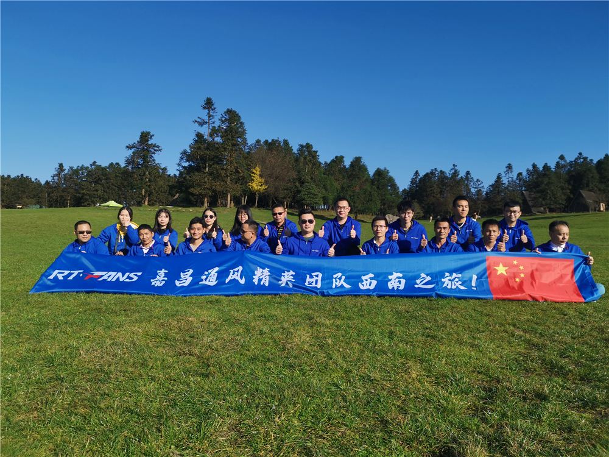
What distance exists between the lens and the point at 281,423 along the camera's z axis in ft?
8.50

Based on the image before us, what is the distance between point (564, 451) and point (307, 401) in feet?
5.87

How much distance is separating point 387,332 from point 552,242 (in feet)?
15.2

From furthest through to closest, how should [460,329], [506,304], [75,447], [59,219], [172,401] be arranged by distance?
[59,219], [506,304], [460,329], [172,401], [75,447]

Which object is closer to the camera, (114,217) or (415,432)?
(415,432)

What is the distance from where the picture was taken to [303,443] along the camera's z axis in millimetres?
2389

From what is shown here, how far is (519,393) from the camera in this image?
9.76 feet

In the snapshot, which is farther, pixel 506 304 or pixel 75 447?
pixel 506 304

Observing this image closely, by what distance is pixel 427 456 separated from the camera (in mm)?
2299

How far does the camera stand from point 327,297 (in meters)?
6.13

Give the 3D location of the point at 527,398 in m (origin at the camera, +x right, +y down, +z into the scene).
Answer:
(1.87, 1.43, 2.91)

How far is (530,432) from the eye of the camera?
8.13 ft

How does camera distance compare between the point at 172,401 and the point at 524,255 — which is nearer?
the point at 172,401

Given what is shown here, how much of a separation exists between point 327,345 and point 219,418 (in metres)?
1.63

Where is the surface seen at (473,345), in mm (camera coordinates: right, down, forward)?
(1941, 1340, 3988)

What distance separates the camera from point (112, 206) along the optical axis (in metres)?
50.0

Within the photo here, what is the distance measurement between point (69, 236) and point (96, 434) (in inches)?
817

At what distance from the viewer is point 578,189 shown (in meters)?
67.5

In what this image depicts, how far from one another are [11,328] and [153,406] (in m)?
3.17

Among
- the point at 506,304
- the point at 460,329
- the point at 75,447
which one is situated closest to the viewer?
the point at 75,447

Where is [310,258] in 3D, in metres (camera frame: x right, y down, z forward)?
(0.12, 0.57, 6.53)

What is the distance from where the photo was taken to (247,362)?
11.6 ft

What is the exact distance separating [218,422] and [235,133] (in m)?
49.5
